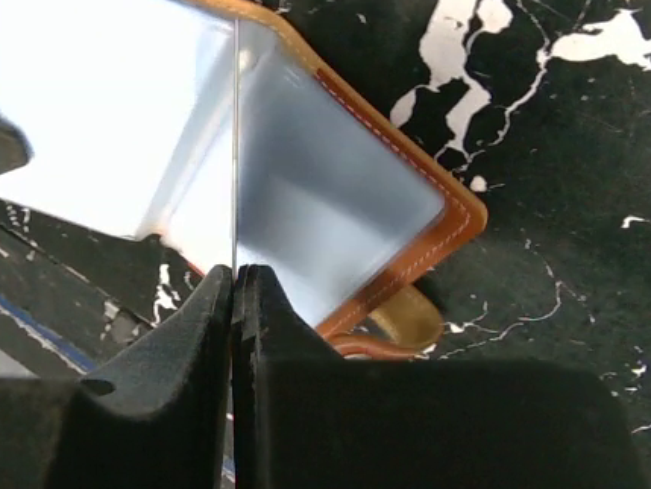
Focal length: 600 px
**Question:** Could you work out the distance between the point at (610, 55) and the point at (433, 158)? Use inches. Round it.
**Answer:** 2 in.

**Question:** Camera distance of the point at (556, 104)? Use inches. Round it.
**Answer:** 5 in.

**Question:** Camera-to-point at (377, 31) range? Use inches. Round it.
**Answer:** 6 in.

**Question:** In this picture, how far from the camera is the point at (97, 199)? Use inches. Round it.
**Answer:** 8 in.

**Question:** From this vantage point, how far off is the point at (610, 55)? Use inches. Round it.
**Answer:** 5 in.

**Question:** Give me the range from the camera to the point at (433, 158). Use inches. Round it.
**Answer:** 6 in.

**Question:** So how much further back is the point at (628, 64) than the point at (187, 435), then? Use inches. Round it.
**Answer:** 2 in.

